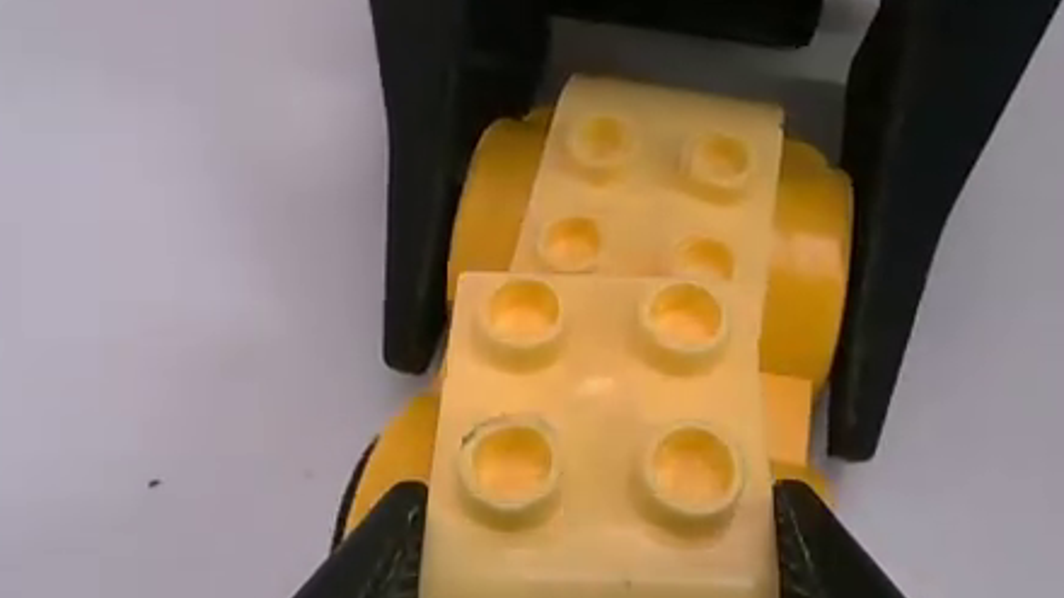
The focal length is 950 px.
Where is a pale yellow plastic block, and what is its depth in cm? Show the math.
Location: (598, 582)
Endpoints: (429, 519), (772, 519)
Size in pixels = 772 - 429 = 343 px
Actual size ≈ 3.1 cm
Distance = focal length × actual size / size in pixels = 950 × 3.1 / 343 = 8.6 cm
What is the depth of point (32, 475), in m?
0.142
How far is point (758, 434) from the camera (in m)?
0.091
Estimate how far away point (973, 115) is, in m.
0.120
